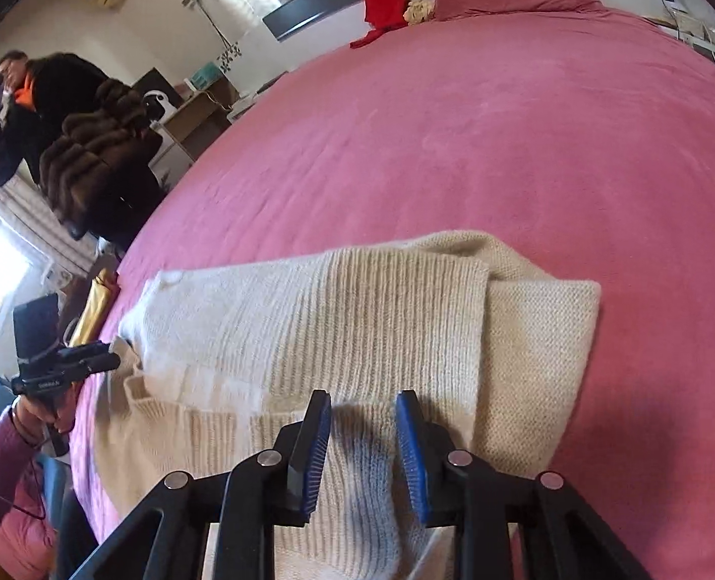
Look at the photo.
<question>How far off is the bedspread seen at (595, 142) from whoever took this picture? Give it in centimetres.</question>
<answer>18.1 cm</answer>
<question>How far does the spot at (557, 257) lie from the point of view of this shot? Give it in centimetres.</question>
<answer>14.9 cm</answer>
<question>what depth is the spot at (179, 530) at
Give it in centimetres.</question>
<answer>4.5 cm</answer>
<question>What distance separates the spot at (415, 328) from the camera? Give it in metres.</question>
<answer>0.146 m</answer>
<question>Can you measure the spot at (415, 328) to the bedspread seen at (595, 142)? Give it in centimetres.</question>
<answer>22.8 cm</answer>
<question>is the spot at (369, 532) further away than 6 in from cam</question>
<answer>no</answer>
